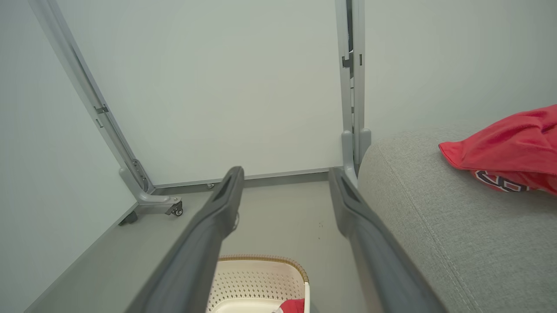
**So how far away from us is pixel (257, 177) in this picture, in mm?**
Around 963 mm.

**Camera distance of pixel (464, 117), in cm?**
Depth: 72.8 cm.

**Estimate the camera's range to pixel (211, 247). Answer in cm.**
About 7.2 cm from the camera.

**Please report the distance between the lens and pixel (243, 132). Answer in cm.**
About 86.6 cm from the camera.

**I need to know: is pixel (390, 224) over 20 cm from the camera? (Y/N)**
Y.

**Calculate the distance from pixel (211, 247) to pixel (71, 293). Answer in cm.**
About 101.3 cm, straight-line.

